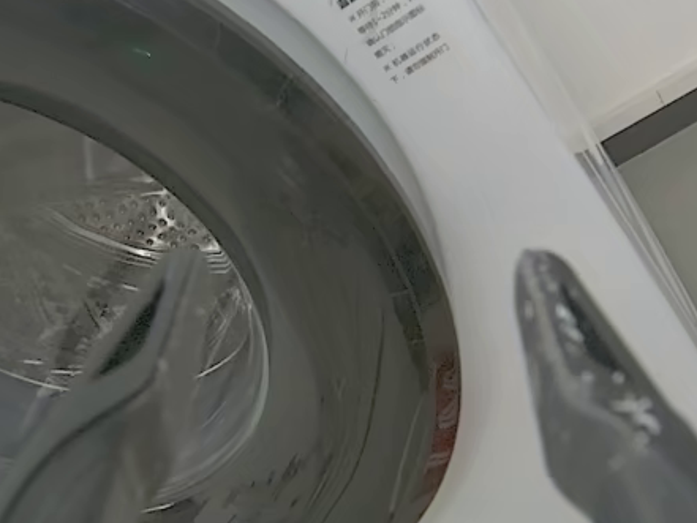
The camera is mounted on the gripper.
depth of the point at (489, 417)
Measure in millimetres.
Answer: The point at (489, 417) sits about 463 mm away.
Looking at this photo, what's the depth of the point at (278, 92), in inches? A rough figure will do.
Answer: The camera is 12 in from the point at (278, 92).
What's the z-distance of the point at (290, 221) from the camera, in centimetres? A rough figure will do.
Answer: About 35 cm from the camera.
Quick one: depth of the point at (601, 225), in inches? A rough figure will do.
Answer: The depth is 15 in.
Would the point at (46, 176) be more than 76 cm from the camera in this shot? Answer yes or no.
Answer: no
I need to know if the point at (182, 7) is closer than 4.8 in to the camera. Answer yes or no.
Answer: no
